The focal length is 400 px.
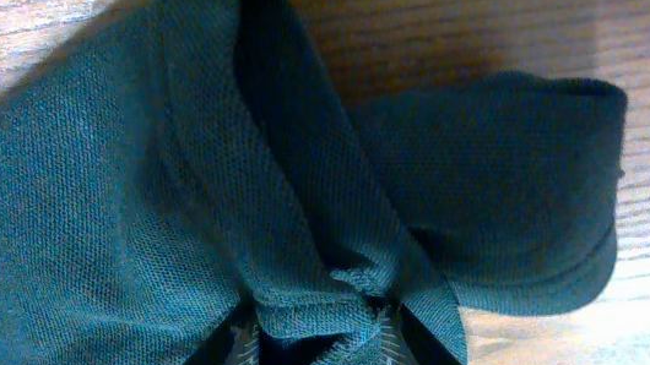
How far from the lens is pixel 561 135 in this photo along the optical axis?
80 mm

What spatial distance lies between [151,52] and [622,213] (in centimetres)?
14.1

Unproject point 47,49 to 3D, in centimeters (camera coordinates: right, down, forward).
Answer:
(-6.1, -2.9, 8.5)

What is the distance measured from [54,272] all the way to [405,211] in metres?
0.09

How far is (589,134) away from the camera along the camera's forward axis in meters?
0.08

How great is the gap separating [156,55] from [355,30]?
4.2 centimetres

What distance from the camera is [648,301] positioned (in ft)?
0.50

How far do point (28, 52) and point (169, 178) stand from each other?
0.04 meters

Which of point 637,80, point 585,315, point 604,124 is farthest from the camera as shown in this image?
point 585,315

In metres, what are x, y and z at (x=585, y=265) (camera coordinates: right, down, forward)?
(0.060, 0.019, 0.091)

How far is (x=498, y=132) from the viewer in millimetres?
82

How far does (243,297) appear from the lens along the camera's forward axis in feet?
0.32

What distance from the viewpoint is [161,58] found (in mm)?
80

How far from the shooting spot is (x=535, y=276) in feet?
0.29

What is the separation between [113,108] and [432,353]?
0.08m

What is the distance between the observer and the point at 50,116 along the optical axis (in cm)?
8.9

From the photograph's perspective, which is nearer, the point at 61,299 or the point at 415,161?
the point at 415,161

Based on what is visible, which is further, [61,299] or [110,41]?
[61,299]

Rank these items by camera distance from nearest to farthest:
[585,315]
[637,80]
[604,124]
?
[604,124] → [637,80] → [585,315]

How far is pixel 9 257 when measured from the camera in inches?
4.11

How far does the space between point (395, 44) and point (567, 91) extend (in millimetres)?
36

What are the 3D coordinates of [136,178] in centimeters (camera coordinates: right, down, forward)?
(-4.4, -0.1, 9.2)
